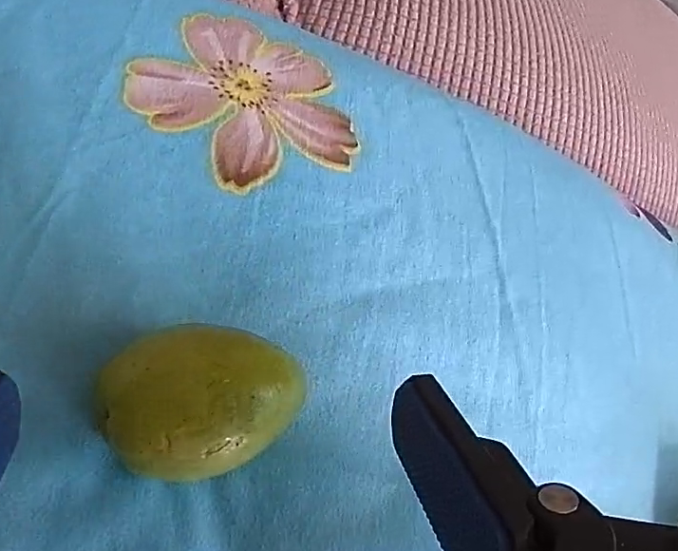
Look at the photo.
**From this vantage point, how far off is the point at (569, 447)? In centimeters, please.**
roughly 20.7 cm

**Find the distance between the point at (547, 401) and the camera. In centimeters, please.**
roughly 21.0 cm

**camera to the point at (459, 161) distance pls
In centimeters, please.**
roughly 24.3 cm

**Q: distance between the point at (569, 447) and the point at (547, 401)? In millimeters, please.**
roughly 21 mm

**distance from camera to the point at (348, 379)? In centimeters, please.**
roughly 17.5 cm

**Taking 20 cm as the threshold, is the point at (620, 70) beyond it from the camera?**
yes

